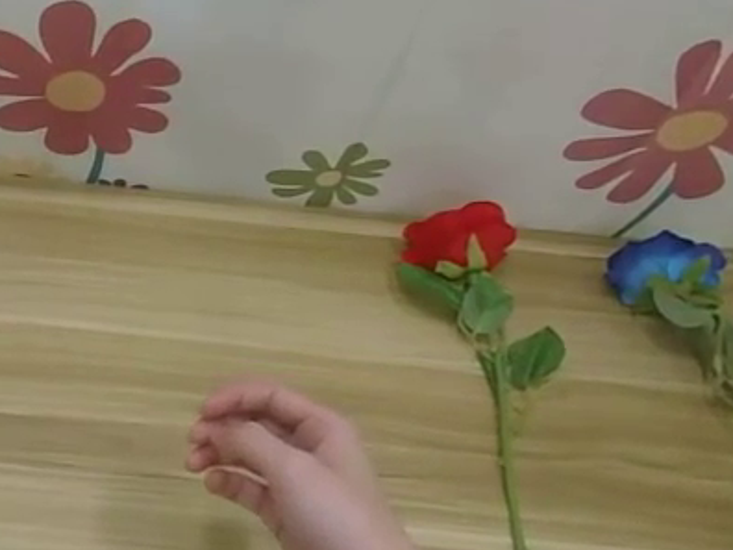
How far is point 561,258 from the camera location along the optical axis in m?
0.81

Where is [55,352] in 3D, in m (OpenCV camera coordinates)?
(-0.207, 0.058, 0.588)

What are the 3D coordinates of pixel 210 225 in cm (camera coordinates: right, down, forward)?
(-11.8, -4.3, 70.0)

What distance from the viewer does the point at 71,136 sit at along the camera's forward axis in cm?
65.0

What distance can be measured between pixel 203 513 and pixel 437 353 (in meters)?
0.22

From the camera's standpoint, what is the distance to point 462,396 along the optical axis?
0.65m

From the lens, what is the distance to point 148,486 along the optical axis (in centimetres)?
53.7

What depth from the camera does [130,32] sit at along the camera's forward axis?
0.58 meters

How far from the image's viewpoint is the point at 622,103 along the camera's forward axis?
2.233 feet

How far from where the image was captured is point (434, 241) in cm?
70.7

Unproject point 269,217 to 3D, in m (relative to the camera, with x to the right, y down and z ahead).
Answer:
(-0.075, -0.051, 0.724)

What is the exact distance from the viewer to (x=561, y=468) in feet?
2.08

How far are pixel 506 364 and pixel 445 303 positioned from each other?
0.06 metres

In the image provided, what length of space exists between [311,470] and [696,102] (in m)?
0.42

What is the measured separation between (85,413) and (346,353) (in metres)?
0.19

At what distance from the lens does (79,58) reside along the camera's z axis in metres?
0.58
